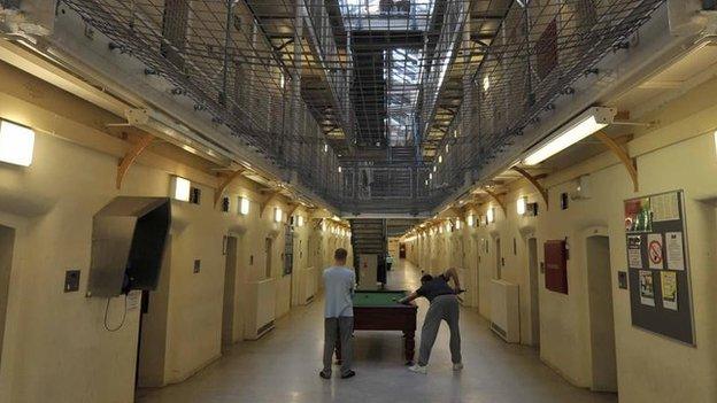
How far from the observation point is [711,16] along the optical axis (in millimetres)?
1628

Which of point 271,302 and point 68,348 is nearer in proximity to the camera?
point 68,348

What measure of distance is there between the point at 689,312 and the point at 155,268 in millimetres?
4029

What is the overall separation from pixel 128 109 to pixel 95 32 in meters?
0.48

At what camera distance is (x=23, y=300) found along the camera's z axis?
8.84ft

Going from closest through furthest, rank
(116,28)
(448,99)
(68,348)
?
(116,28), (68,348), (448,99)

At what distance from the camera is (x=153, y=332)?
4730mm

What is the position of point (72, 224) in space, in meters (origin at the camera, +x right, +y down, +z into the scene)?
(-2.05, 0.17, 3.09)

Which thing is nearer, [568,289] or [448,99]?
[568,289]

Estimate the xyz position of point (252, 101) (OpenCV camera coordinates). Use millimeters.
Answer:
(-1623, -1526, 6566)

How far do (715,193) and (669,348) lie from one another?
124 centimetres

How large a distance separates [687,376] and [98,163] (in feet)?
15.1

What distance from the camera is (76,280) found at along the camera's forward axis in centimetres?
314

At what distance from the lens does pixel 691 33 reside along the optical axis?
68.2 inches

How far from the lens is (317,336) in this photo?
723cm

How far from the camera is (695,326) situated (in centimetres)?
294

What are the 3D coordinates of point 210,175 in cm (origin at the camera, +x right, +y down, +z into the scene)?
(-187, -34, 545)

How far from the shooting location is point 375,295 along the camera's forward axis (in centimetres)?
738

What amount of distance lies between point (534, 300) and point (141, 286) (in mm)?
5463

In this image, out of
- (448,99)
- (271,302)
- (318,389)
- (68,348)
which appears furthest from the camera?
(448,99)

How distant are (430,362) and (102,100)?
487 centimetres

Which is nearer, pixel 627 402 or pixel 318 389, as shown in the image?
pixel 627 402

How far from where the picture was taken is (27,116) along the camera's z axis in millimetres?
2607
